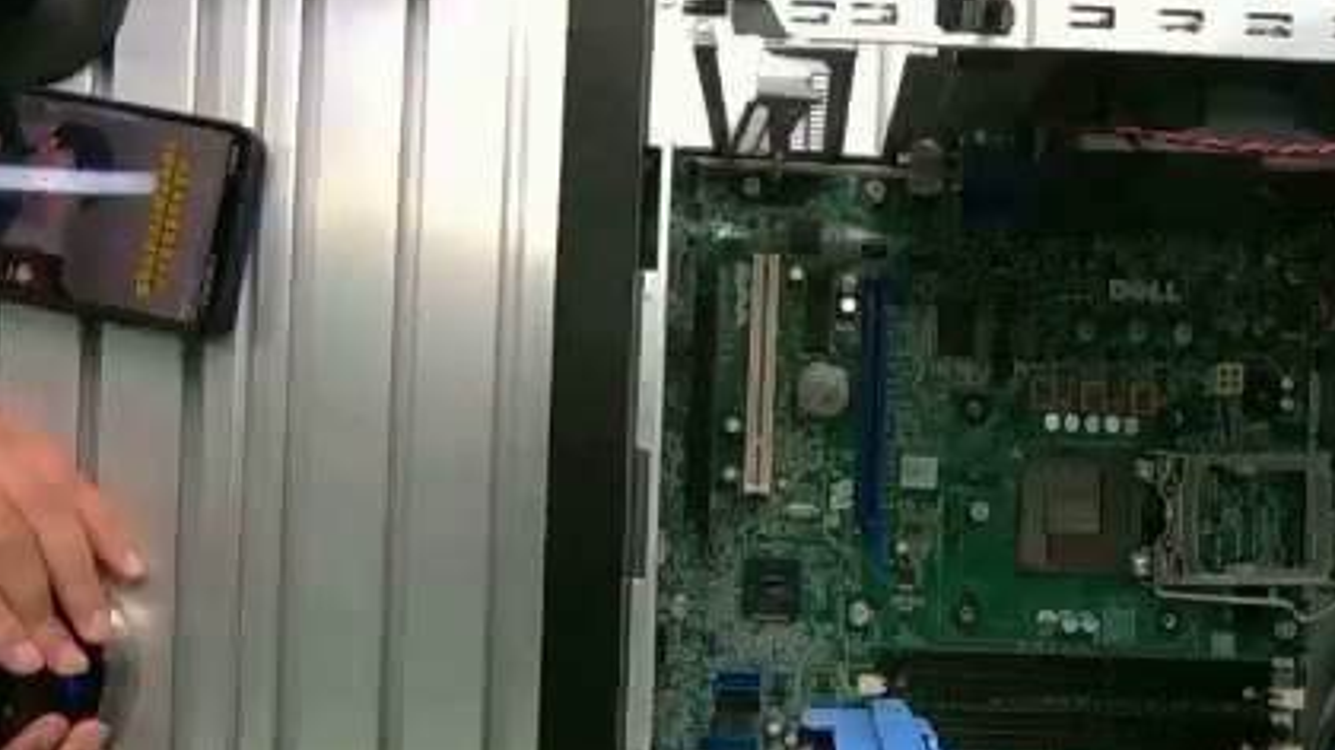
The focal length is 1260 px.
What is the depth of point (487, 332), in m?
0.48
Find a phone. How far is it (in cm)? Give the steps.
Position in the image: (58, 198)
Edges: (16, 299), (54, 93)
Size in pixels = √((54 - 16)² + (299 - 93)²) = 209 px
True size ≈ 7.9 cm
Depth = focal length × true size / size in pixels = 1260 × 7.9 / 209 = 47.6 cm
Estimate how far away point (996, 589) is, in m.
0.47
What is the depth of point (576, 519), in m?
0.30
